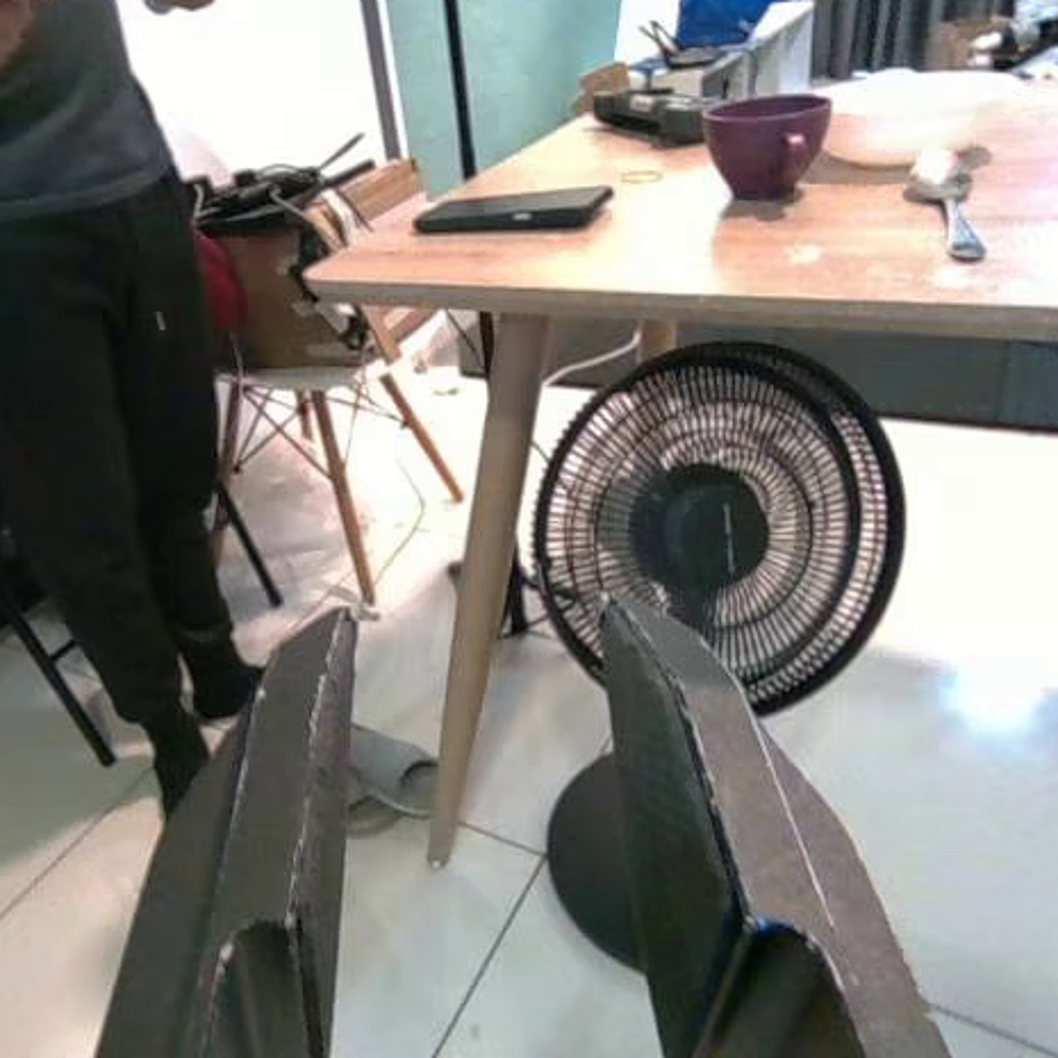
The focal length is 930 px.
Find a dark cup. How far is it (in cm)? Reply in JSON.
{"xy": [765, 142], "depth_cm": 78.4}
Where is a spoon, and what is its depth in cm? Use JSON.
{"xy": [936, 180], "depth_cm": 72.7}
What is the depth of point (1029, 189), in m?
0.71
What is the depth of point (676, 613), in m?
0.91
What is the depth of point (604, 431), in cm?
91.0
